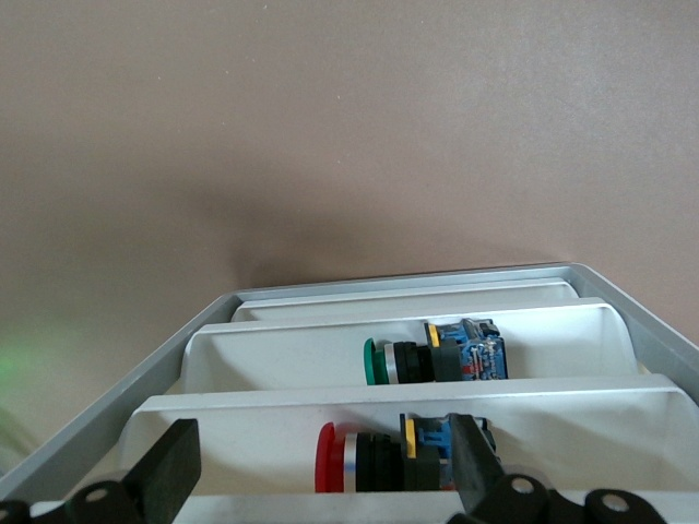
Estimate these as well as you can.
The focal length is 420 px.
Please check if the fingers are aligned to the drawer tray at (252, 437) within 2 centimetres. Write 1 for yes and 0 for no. 0
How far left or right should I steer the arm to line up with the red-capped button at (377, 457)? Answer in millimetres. Right 20 millimetres.
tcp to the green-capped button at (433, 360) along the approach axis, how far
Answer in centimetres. 6.0 centimetres.
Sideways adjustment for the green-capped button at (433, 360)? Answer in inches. Right 2.1 inches.
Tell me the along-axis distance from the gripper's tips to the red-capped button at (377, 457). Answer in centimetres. 0.8 centimetres.
